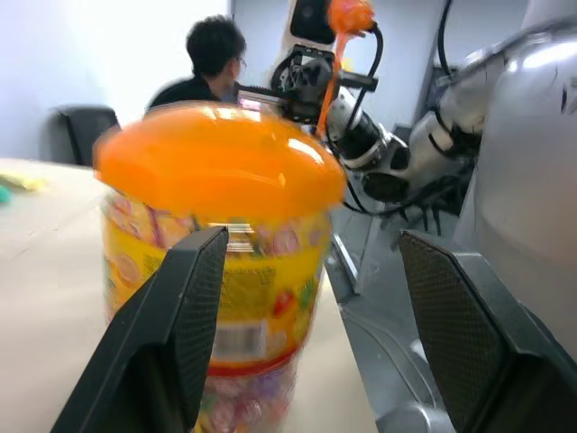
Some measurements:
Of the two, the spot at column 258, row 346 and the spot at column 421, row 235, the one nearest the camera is the spot at column 421, row 235.
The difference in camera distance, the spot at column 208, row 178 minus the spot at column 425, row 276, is 2.1 in.
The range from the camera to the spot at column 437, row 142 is 15.8 in.
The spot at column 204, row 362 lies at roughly 3.1 in from the camera.
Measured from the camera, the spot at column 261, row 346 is 7.0 in away.
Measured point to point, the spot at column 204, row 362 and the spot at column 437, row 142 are 15.4 in apart.
